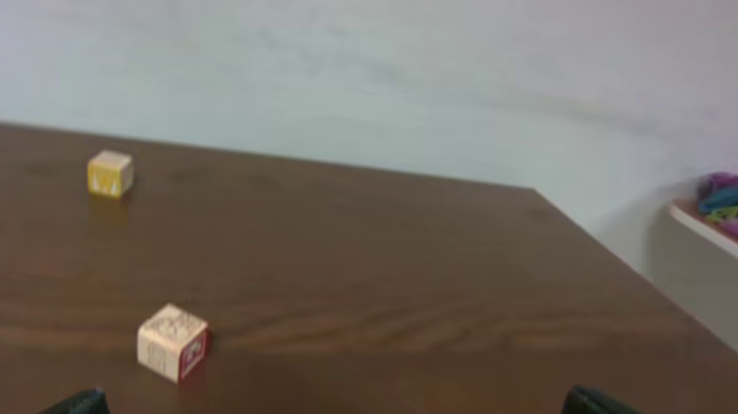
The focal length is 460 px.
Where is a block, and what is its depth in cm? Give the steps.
Pixel: (173, 335)
Opposite edges: (141, 324), (203, 359)
Span in pixels = √((203 - 141)² + (359 - 324)²) = 71 px
Actual span ≈ 4.5 cm
Distance from the camera = focal length · actual span / span in pixels = 460 · 4.5 / 71 = 29.2 cm
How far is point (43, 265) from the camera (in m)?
0.340
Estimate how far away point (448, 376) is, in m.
0.346
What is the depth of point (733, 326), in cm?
114.1
